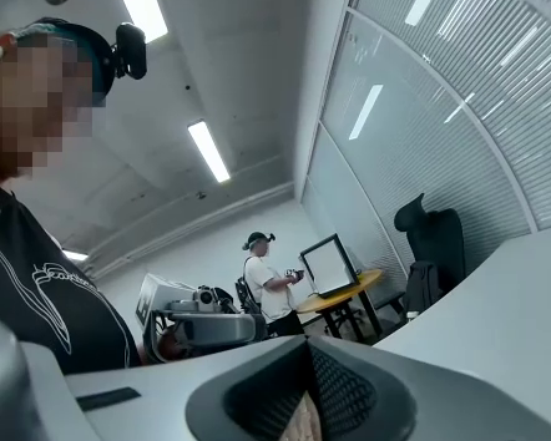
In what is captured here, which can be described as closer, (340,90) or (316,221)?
(340,90)

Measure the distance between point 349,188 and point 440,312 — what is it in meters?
1.678

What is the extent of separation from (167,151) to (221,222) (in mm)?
1840

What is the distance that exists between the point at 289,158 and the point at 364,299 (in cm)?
287.4

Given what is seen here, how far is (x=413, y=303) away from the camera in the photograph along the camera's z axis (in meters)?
0.847

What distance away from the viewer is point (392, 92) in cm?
93.4

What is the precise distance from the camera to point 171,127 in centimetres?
287.1

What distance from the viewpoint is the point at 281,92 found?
107.37 inches

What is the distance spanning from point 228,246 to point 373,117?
12.010 feet

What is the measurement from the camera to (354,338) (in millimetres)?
1910

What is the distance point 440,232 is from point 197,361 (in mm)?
1152

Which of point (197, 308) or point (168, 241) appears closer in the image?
point (197, 308)

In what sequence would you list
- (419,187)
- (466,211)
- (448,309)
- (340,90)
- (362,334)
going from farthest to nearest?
(362,334) → (340,90) → (419,187) → (466,211) → (448,309)

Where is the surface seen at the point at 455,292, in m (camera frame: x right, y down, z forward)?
(0.615, 0.235, 0.435)

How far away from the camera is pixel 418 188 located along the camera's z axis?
1012mm

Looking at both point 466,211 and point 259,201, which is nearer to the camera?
point 466,211

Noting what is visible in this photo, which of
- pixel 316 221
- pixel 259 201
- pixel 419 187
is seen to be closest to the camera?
pixel 419 187

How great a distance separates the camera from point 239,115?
3110 mm

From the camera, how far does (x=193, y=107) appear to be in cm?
271.7

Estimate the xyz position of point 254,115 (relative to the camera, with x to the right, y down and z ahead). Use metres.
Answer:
(-0.403, -1.847, 3.200)

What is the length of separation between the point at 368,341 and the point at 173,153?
4236 mm

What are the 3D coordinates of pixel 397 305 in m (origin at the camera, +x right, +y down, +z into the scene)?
(0.848, 0.598, 1.062)

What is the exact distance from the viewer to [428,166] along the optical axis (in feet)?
2.885
